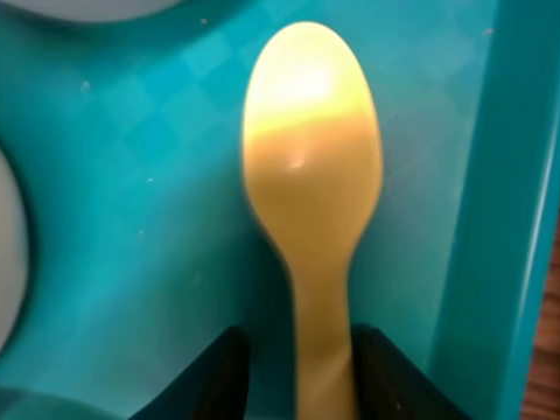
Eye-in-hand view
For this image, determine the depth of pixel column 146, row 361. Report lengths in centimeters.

10.2

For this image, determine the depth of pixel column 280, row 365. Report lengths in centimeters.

9.8

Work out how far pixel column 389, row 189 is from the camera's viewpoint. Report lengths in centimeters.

9.7

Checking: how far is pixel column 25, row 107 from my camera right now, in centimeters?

10.7

